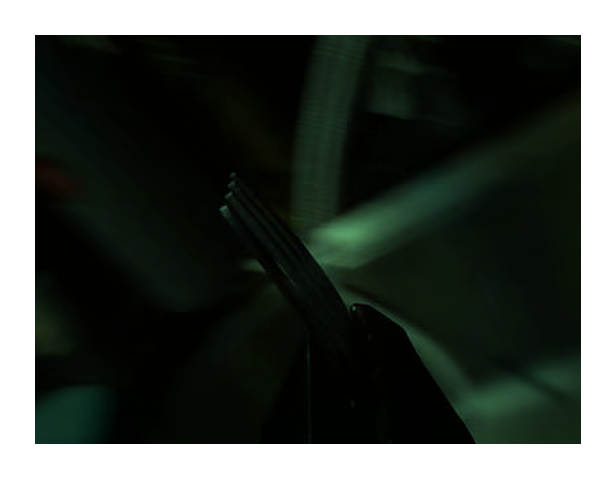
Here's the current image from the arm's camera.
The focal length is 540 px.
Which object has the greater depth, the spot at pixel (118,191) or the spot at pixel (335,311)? the spot at pixel (118,191)
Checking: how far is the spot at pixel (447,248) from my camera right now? 39.6 cm
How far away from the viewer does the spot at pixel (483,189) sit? 37.8 cm
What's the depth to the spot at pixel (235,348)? 43.6 cm
